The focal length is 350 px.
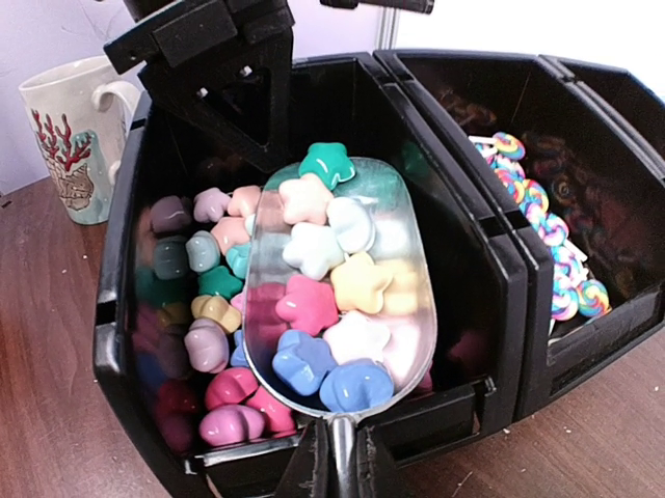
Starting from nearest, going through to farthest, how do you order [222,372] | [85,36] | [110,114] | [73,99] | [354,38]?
[222,372] → [73,99] → [110,114] → [85,36] → [354,38]

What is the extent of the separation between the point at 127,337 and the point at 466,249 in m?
0.104

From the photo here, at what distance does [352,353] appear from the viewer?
0.358ft

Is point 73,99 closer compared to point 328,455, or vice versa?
point 328,455

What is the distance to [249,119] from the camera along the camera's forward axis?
0.163m

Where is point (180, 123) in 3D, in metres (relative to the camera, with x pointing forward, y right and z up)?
(0.162, -0.081, 0.063)

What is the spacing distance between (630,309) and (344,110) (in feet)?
0.576

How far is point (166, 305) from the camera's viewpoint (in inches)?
4.63

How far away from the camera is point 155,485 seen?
0.433 ft

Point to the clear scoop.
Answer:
(401, 223)

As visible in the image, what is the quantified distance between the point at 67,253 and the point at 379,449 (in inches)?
11.85

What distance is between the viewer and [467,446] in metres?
0.164

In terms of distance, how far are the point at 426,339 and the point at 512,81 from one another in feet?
0.641

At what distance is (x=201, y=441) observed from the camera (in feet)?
0.342

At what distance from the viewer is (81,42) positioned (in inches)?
12.59

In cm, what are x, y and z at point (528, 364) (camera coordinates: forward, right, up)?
(10.1, 6.3, -3.9)

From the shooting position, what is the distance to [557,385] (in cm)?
11.2

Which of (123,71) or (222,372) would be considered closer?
(123,71)
